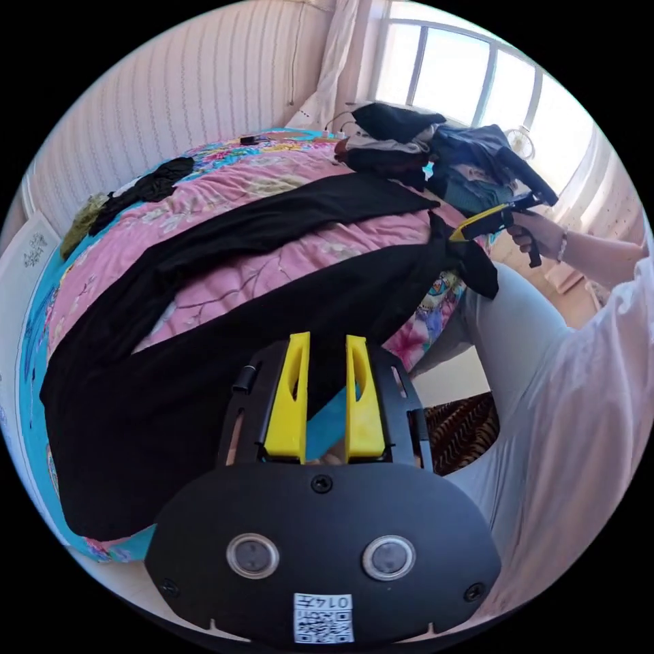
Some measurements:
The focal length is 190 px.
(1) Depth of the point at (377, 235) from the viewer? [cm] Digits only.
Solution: 30.7
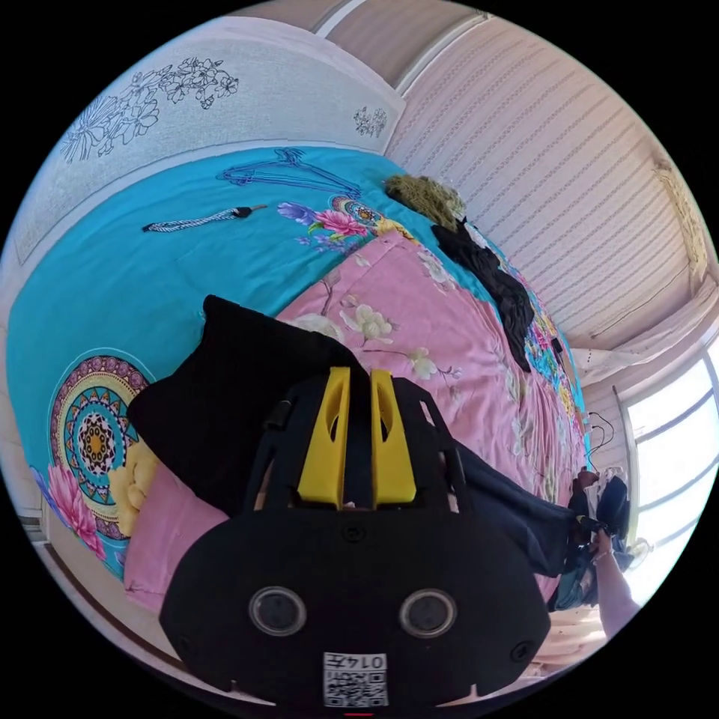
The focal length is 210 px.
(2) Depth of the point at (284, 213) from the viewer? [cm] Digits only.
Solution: 33.5
